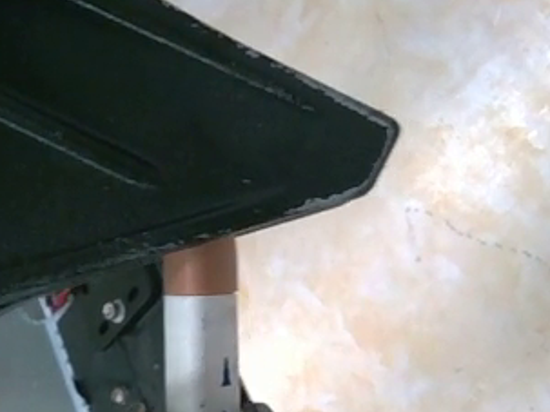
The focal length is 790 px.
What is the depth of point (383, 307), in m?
0.338
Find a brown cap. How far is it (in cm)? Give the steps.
Location: (200, 267)
Edge pixels: (164, 272), (236, 265)
Size in pixels = sqrt((236 - 164)^2 + (272 - 265)^2) = 72 px
Real size: about 1.2 cm
Distance from the camera = focal length * real size / size in pixels = 790 * 1.2 / 72 = 13.2 cm
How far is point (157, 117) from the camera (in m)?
0.120
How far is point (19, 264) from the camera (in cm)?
12.2
